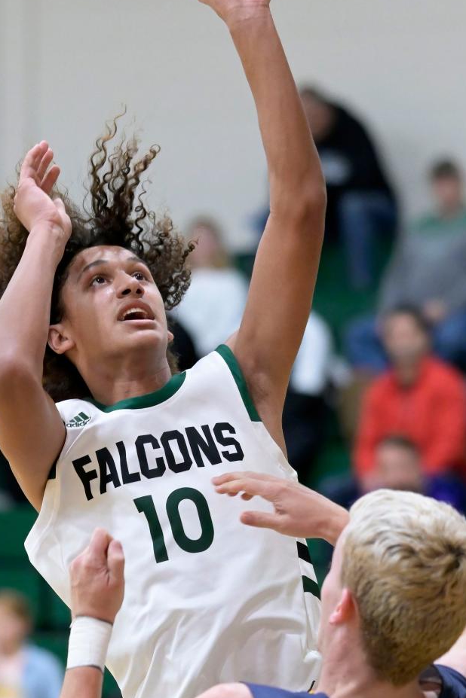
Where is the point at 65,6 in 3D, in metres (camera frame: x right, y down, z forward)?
(-1.24, -2.54, 22.31)

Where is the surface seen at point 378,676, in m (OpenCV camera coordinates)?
(0.21, 0.47, 4.32)

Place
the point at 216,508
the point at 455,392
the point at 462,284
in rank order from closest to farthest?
the point at 216,508 < the point at 455,392 < the point at 462,284

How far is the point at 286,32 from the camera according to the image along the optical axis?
70.6ft

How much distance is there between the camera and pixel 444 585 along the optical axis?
13.8 ft

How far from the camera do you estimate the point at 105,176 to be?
6.10 m

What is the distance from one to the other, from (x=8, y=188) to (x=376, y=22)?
1531 centimetres

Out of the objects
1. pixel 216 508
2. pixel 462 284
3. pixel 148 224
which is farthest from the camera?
pixel 462 284

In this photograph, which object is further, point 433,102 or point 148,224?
point 433,102

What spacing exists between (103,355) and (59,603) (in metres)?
10.7

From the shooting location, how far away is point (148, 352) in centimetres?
552

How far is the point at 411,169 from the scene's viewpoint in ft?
68.6

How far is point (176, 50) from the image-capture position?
866 inches

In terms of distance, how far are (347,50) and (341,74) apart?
18 centimetres

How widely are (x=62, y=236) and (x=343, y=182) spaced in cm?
1415

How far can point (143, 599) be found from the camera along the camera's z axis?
5.14 meters

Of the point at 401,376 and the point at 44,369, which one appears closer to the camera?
the point at 44,369

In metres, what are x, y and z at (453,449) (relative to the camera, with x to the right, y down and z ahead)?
(1.11, 0.51, 15.19)

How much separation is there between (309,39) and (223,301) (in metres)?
4.00

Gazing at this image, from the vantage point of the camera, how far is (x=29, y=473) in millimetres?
5266

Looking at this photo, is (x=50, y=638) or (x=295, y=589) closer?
(x=295, y=589)

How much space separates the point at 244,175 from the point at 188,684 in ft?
55.0

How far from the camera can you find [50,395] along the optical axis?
5.95m
